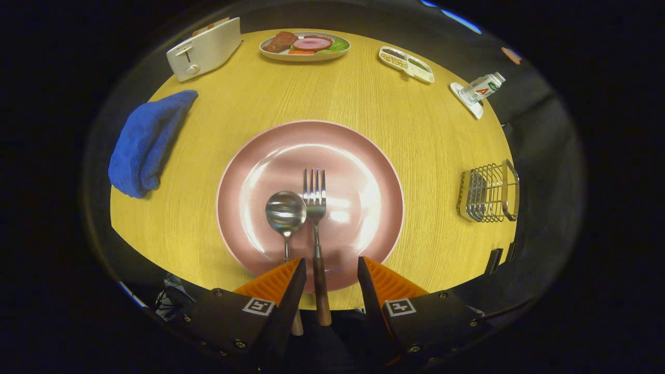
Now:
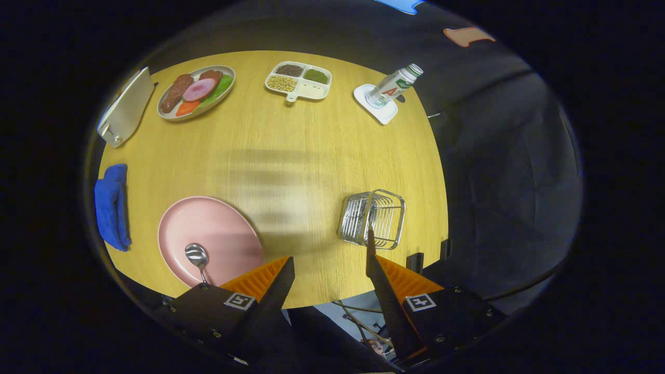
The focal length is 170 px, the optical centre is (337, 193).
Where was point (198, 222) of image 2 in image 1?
[309, 158]
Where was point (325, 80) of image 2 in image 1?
[426, 69]
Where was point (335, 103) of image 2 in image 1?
[438, 90]
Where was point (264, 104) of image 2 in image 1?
[382, 71]
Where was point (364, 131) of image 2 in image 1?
[465, 120]
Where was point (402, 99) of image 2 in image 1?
[482, 104]
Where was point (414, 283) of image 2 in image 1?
on the gripper
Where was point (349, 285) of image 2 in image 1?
[449, 274]
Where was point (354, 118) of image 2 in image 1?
[456, 106]
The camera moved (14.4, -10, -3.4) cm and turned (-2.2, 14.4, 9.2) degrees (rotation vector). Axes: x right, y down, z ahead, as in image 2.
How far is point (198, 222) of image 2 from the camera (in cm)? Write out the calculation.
Match in image 1: (309, 158)
Lens distortion: too large to triangulate
Depth by eye ≈ 21.2 cm
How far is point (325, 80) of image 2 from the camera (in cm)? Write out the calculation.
Match in image 1: (426, 69)
Lens distortion: too large to triangulate
Depth by eye ≈ 38.3 cm
